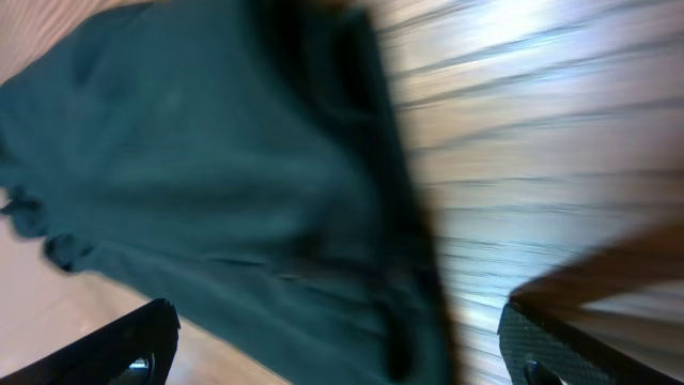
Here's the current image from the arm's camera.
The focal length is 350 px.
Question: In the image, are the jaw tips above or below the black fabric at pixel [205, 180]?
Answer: below

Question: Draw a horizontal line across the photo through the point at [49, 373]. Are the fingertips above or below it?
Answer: above

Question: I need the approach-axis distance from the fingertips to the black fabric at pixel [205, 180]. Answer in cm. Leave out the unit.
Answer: 6.5

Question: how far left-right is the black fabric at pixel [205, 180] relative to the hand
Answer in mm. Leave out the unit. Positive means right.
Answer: -58

